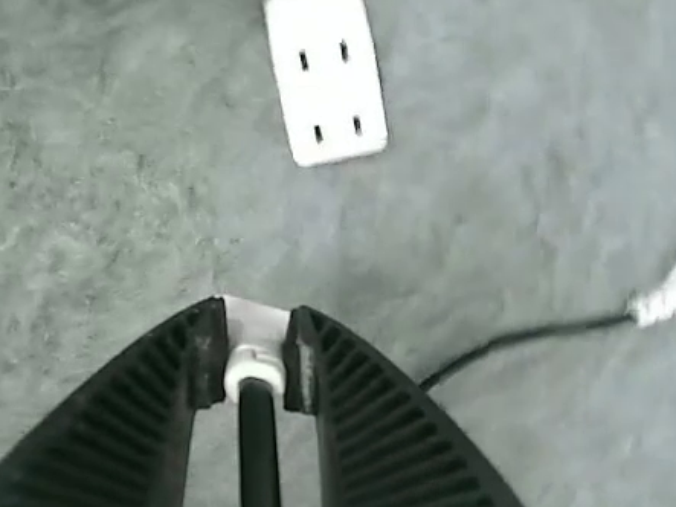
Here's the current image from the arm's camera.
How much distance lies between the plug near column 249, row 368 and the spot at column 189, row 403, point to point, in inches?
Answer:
0.5 in
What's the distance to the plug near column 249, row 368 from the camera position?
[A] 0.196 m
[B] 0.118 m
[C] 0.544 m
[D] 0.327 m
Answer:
[B]
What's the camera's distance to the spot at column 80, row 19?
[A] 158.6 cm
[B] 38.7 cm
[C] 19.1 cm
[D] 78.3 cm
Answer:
[C]
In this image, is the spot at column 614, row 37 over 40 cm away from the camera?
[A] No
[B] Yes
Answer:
[A]
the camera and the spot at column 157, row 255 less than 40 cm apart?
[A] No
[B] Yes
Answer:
[B]
